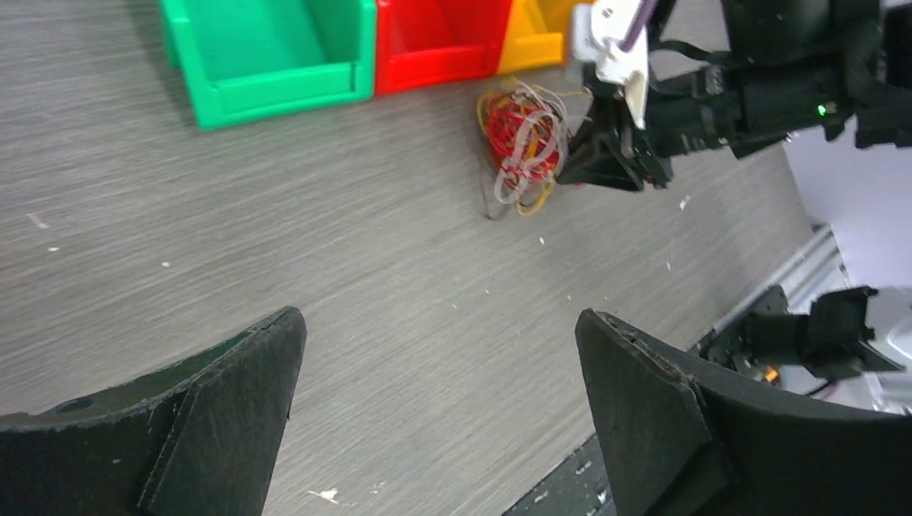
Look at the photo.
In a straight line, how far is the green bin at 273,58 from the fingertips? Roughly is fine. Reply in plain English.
The Euclidean distance from the gripper fingertips to the green bin at 273,58 is 28 cm.
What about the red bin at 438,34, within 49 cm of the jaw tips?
Yes
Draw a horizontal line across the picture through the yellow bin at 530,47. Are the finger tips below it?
Yes.
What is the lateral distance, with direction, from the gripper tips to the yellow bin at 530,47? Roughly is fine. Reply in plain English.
The left/right gap between the gripper fingers and the yellow bin at 530,47 measures 7 cm right.
